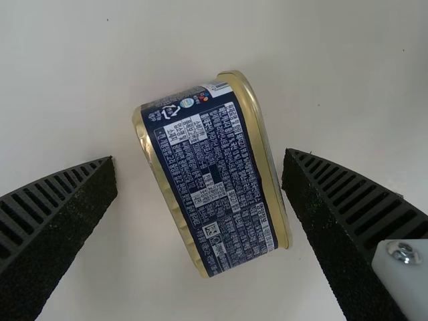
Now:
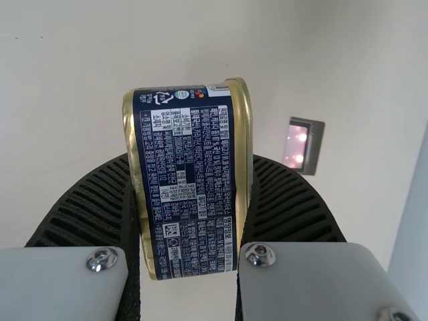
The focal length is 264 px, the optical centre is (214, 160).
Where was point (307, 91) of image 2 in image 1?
[397, 154]
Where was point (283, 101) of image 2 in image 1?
[366, 160]
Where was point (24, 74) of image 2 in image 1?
[69, 60]
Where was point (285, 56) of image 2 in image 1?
[387, 107]
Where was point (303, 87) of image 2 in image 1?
[394, 148]
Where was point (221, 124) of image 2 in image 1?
moved
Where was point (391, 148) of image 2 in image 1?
out of view
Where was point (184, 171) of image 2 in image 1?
moved
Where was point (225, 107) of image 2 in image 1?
moved
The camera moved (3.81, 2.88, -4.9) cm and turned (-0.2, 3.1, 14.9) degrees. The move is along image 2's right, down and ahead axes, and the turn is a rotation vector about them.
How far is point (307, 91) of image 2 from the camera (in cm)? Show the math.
Same point in image 1: (397, 154)
Lens distortion: small
Corrected for the turn = (397, 154) rotated by (0.2, -3.1, -14.9) degrees = (369, 110)
Parallax in x = 369 - 307 = 62 px
Pixels from centre = 369 - 214 = 155 px
Depth = (focal length * move right - pixels from centre * move ahead) / parallax = (264 * 3.81 - 155 * (-4.9)) / 62 = (1005.84 - (-759.5)) / 62 = 1765.34 / 62 = 28.5 cm
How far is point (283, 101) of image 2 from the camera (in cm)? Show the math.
Same point in image 1: (366, 160)
Lens distortion: small
Corrected for the turn = (366, 160) rotated by (0.2, -3.1, -14.9) degrees = (343, 123)
Parallax in x = 343 - 283 = 60 px
Pixels from centre = 343 - 214 = 129 px
Depth = (focal length * move right - pixels from centre * move ahead) / parallax = (264 * 3.81 - 129 * (-4.9)) / 60 = (1005.84 - (-632.1)) / 60 = 1637.94 / 60 = 27.3 cm
